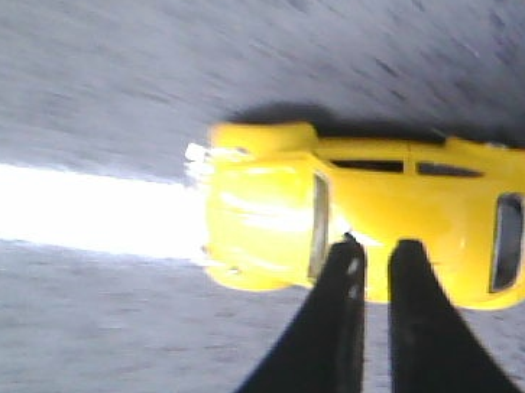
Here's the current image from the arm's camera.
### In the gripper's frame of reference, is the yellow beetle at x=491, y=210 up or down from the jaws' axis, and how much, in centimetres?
Go 2.3 cm down.

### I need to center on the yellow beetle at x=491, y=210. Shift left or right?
Right, judging by the image.

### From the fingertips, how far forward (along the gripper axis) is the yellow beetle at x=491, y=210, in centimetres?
6.7 cm more.

